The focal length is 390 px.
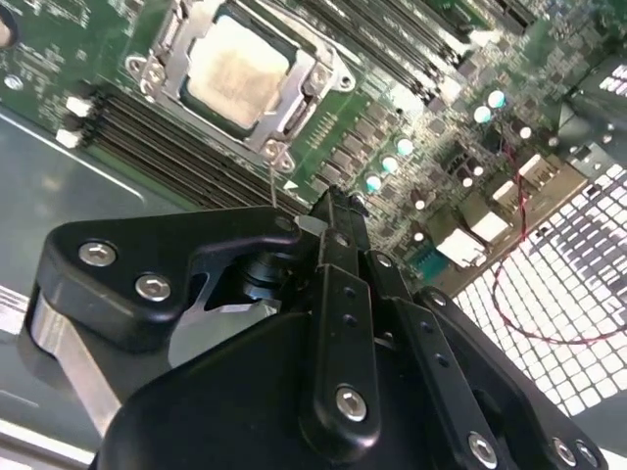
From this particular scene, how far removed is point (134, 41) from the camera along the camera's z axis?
193 mm

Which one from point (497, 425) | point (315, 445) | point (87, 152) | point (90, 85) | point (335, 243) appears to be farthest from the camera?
point (87, 152)

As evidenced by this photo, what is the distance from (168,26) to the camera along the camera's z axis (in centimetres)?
18.4

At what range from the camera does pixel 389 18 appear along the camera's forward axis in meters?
0.180

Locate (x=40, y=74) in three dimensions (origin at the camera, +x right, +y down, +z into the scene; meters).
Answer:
(-0.144, -0.084, 0.205)

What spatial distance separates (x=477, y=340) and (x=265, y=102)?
0.495ft

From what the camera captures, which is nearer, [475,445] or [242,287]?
[475,445]

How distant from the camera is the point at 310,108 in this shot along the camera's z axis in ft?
0.663

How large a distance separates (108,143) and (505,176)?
22.1 centimetres

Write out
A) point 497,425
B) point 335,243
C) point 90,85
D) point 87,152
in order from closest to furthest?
point 497,425 → point 335,243 → point 90,85 → point 87,152

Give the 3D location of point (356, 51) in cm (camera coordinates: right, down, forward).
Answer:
(2.2, -8.9, 18.9)

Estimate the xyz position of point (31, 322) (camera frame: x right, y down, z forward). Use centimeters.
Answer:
(-5.4, 1.7, 7.4)

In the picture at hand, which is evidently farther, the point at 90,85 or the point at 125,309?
the point at 90,85

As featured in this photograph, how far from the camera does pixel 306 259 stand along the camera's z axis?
113 millimetres

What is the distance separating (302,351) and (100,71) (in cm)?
19.8

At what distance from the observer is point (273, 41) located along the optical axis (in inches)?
7.28

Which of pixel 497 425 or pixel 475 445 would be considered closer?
pixel 475 445

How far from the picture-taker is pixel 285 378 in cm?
7.0

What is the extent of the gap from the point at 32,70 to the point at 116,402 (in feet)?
0.711

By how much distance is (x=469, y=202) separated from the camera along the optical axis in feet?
0.726

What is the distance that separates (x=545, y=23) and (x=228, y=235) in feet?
0.598

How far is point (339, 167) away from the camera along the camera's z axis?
221mm

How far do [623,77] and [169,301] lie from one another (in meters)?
0.210
